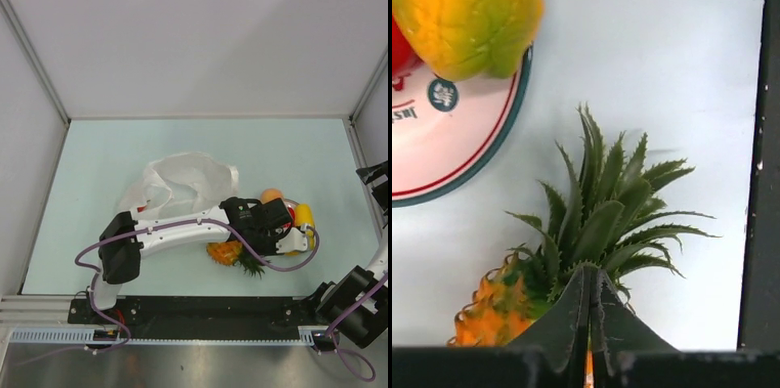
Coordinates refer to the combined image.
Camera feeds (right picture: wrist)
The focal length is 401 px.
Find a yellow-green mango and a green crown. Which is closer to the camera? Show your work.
Yellow-green mango: pixel (469, 24), depth: about 15.1 cm
Green crown: pixel (606, 213), depth: about 20.7 cm
Depths: 15.1 < 20.7
Closer to the camera: yellow-green mango
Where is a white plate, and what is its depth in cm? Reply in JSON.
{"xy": [418, 192], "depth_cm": 23.9}
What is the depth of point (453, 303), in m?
0.29
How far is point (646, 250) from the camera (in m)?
0.26
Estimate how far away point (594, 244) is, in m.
0.21
